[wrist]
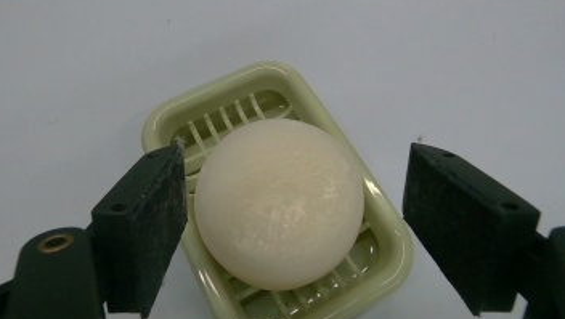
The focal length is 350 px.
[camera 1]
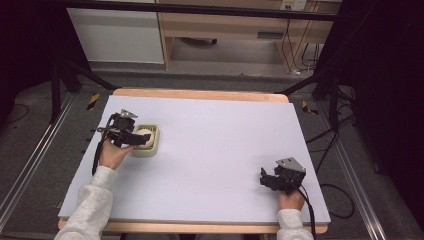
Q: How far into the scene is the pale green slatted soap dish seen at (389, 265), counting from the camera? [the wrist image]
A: 5.6 in.
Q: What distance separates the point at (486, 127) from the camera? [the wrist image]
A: 7.9 in.
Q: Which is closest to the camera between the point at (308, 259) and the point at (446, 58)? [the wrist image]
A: The point at (308, 259).
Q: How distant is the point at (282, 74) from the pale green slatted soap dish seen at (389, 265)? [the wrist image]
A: 3.9 in.
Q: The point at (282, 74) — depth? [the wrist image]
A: 6.9 in.
